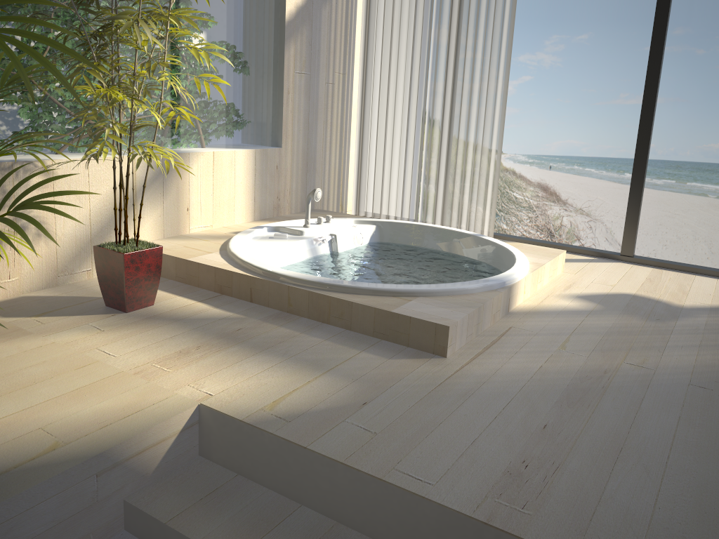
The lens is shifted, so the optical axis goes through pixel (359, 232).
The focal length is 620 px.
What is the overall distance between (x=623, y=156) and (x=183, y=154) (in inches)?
468

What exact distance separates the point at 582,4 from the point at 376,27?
10.1 m

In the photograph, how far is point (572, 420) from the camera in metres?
1.90

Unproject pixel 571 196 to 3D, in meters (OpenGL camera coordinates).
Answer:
(4.68, 0.78, -13.74)

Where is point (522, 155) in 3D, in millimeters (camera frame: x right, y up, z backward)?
(3608, 1698, -13738)

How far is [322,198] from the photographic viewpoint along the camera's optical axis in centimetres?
464

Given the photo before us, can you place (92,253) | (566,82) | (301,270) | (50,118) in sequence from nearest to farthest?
(50,118) < (92,253) < (301,270) < (566,82)

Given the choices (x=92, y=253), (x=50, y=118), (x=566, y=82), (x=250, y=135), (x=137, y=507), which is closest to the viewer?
(x=137, y=507)

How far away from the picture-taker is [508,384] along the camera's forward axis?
2.12m

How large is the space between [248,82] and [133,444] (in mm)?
2639

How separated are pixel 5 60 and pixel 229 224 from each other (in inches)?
61.4

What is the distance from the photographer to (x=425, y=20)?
439cm

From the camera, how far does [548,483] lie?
1569mm

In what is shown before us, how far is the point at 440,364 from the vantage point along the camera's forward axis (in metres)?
2.26

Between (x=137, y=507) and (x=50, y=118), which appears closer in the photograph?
(x=137, y=507)

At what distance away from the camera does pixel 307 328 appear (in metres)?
2.55

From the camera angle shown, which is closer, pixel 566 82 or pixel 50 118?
pixel 50 118

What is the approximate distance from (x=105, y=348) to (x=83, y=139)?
1.20 meters

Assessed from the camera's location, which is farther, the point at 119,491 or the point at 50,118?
the point at 50,118

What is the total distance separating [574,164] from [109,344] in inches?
503

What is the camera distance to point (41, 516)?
58.3 inches

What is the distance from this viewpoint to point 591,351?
2454 mm

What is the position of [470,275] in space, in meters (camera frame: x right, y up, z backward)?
(0.61, -0.24, -3.40)
